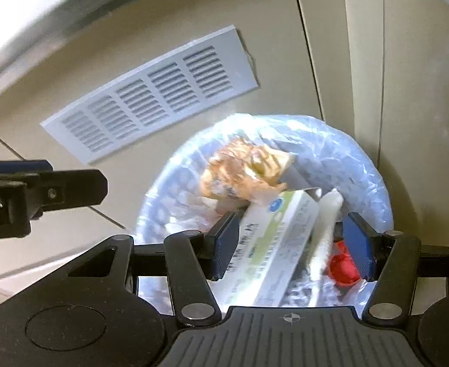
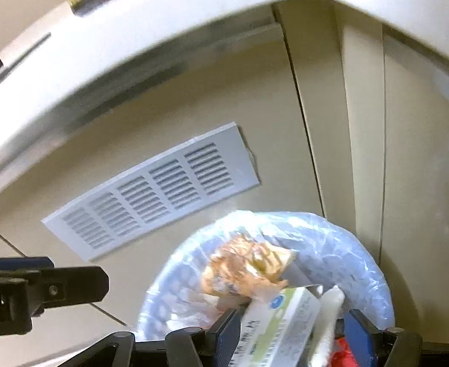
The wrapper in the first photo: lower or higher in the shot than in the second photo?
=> higher
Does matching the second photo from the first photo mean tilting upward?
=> yes
